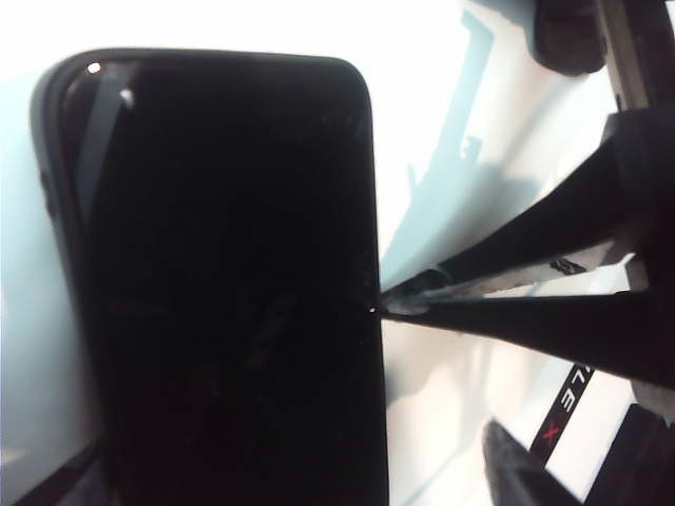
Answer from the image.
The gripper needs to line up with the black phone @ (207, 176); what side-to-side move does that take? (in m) Left 0.022 meters.
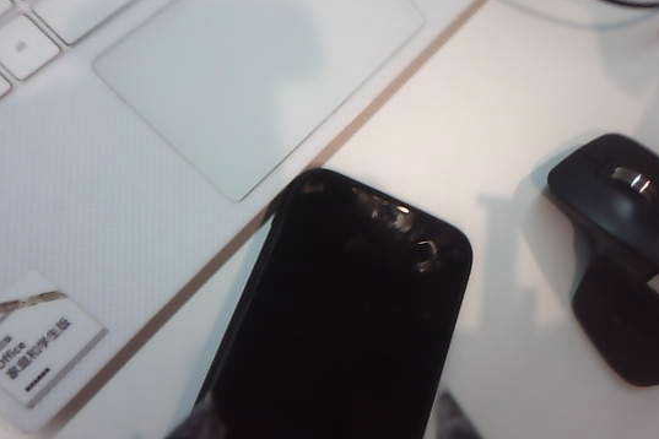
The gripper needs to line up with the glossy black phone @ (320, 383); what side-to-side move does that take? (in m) Left 0.014 meters.
